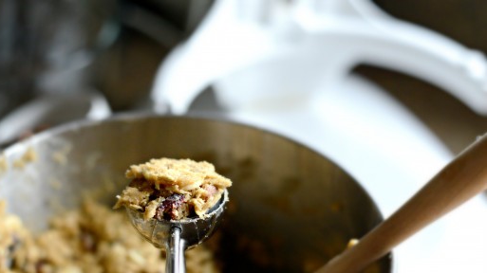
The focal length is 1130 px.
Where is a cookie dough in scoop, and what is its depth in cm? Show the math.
Pixel: (173, 189)
Edge pixels: (118, 196), (231, 184)
Apparent size = √((231 − 118)² + (196 − 184)²) = 114 px
Actual size ≈ 4.9 cm
Depth = focal length × actual size / apparent size = 1130 × 4.9 / 114 = 48.6 cm
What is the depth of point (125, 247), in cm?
63.0
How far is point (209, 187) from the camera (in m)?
0.493
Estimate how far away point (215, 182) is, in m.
0.495
